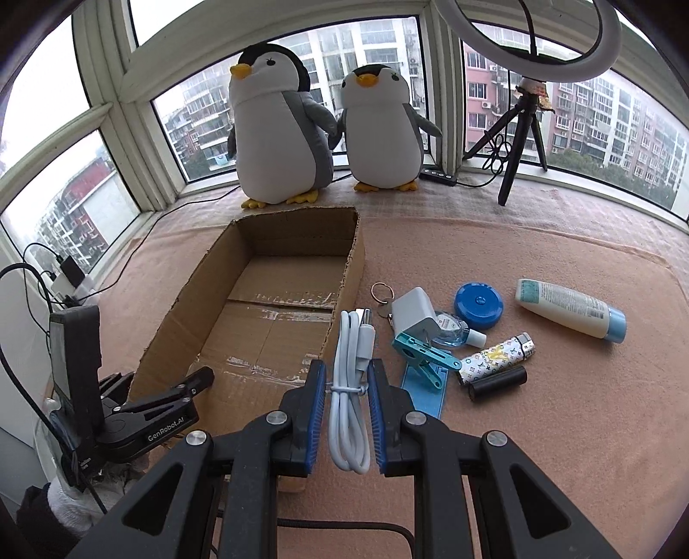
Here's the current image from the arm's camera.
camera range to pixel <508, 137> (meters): 0.324
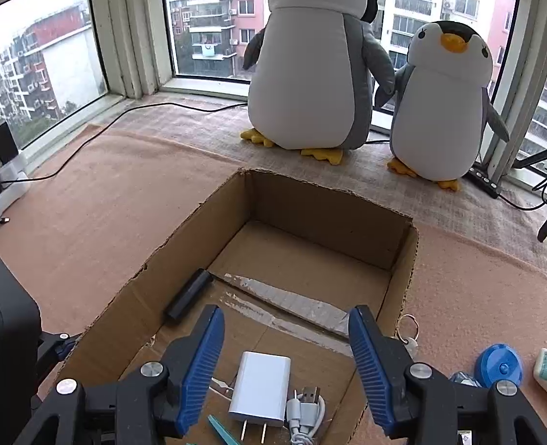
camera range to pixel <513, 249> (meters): 0.289
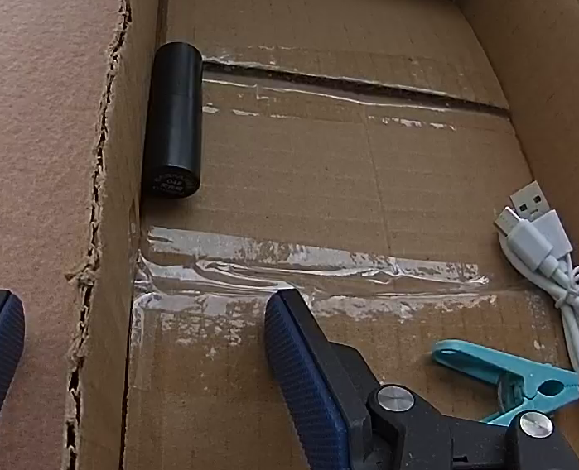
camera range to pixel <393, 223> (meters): 0.183
